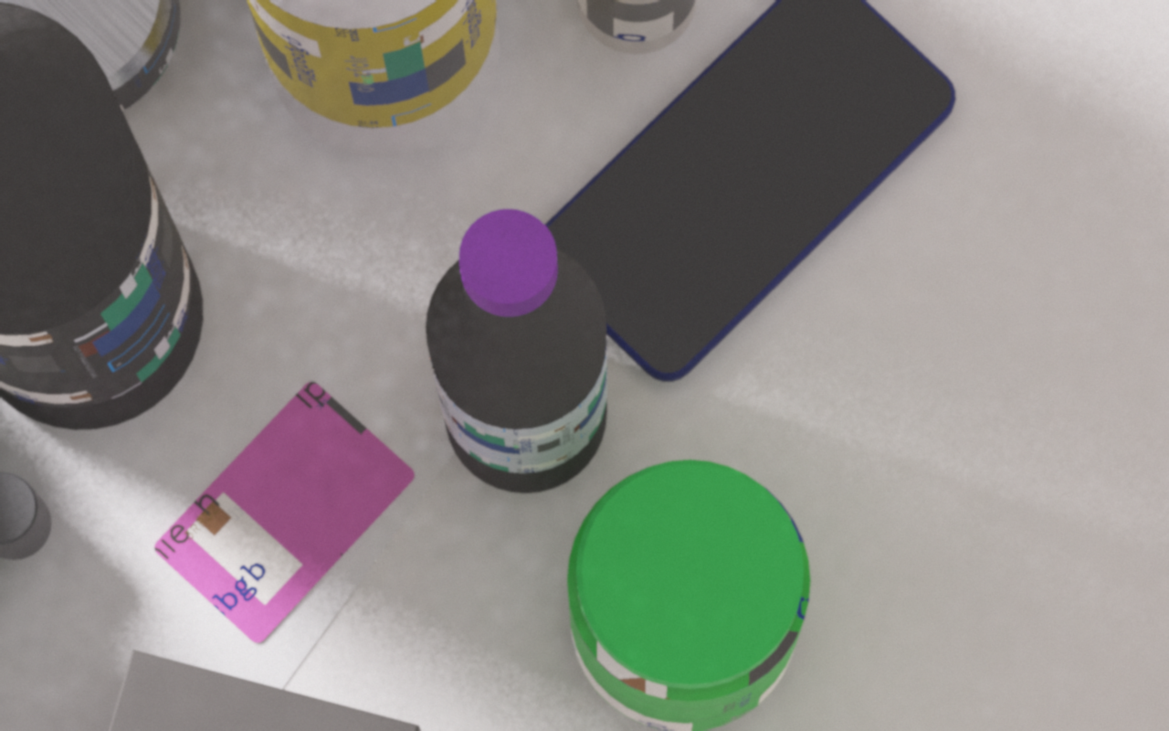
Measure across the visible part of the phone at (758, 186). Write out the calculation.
Actual span ~ 7.7 cm
Endpoints: (673, 100), (817, 246)
Span in the image = sqrt((817 - 673)**2 + (246 - 100)**2) = 205 px
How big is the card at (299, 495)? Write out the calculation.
Actual span ~ 8.6 cm
Endpoints: (204, 597), (364, 426)
Span in the image = sqrt((364 - 204)**2 + (597 - 426)**2) = 234 px
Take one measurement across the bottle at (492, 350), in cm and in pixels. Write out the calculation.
Actual span ~ 5.9 cm
Endpoints: (428, 350), (606, 350)
Span in the image = 606 - 428 = 178 px
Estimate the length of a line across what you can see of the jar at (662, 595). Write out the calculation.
Actual span ~ 8.1 cm
Endpoints: (568, 595), (809, 595)
Span in the image = 809 - 568 = 241 px
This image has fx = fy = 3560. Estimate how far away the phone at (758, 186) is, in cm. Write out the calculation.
Distance from the camera = focal length * actual span / span in the image = 3560 * 7.7 / 205 = 133.7 cm
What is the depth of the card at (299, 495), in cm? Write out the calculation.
Distance from the camera = focal length * actual span / span in the image = 3560 * 8.6 / 234 = 130.8 cm
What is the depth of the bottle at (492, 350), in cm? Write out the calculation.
Distance from the camera = focal length * actual span / span in the image = 3560 * 5.9 / 178 = 118.0 cm
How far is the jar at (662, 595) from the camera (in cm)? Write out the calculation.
Distance from the camera = focal length * actual span / span in the image = 3560 * 8.1 / 241 = 119.7 cm
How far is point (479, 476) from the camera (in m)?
1.300
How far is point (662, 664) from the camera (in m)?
1.179
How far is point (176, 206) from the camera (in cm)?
133.1
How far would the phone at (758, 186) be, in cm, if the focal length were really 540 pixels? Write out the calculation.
Distance from the camera = focal length * actual span / span in the image = 540 * 7.7 / 205 = 20.3 cm
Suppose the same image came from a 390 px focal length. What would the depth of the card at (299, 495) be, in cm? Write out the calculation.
Distance from the camera = focal length * actual span / span in the image = 390 * 8.6 / 234 = 14.3 cm
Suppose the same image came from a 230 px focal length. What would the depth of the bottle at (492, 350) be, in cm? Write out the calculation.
Distance from the camera = focal length * actual span / span in the image = 230 * 5.9 / 178 = 7.6 cm
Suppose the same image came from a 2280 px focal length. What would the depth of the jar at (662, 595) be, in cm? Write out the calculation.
Distance from the camera = focal length * actual span / span in the image = 2280 * 8.1 / 241 = 76.6 cm
